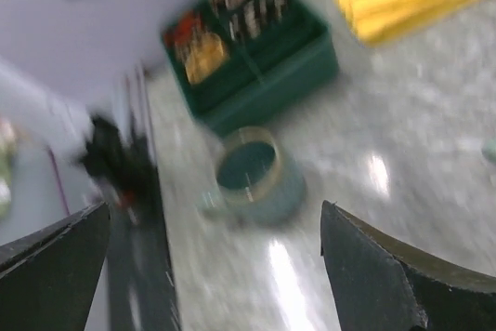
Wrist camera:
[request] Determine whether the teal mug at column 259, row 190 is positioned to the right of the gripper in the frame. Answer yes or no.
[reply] Yes
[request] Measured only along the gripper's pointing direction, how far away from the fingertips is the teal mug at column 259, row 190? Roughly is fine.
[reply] Something like 7 inches.
